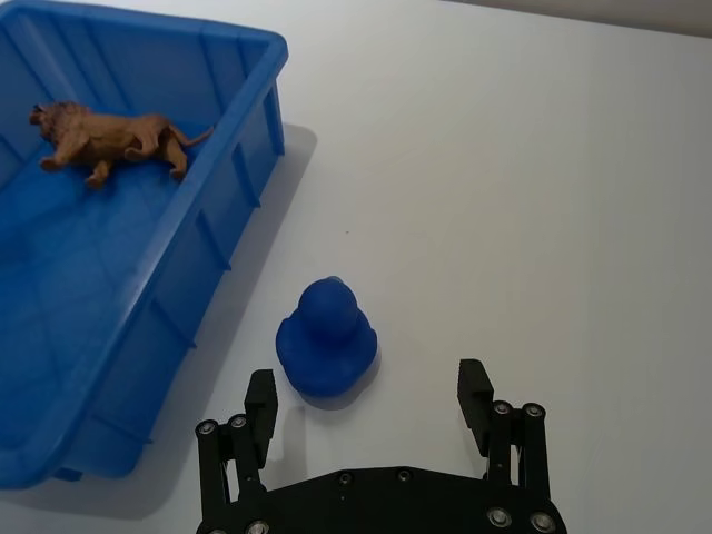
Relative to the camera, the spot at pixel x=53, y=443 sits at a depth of 13 cm.
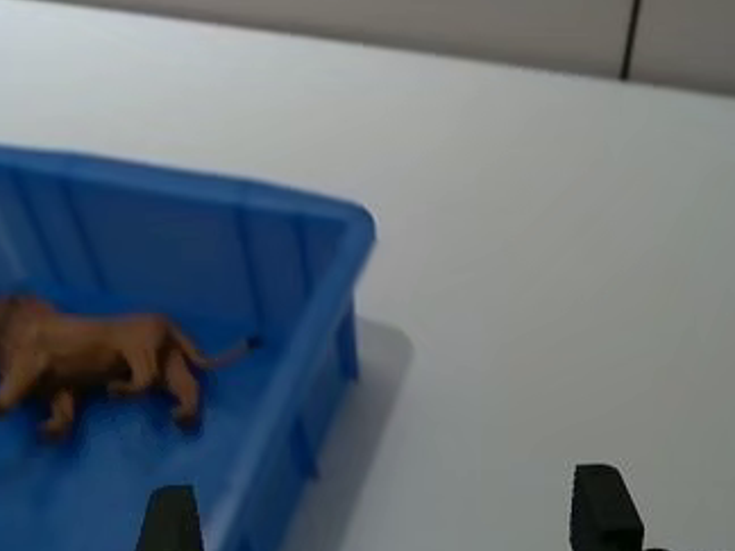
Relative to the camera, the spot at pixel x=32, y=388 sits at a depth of 33 cm.
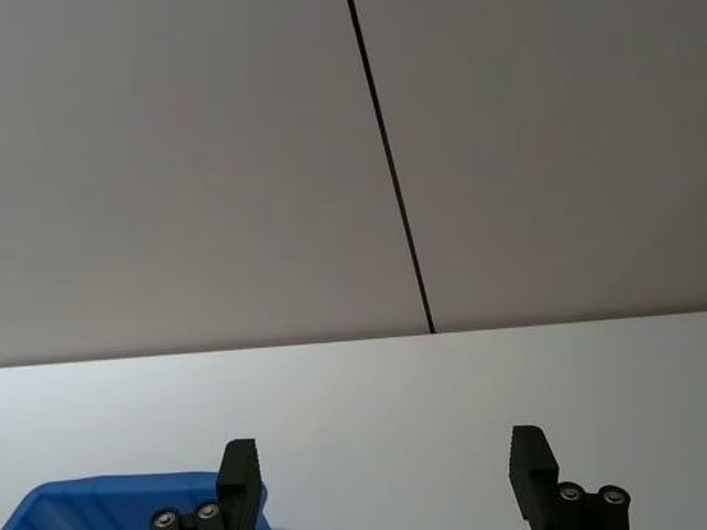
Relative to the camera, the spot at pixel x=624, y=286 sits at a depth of 50 cm.
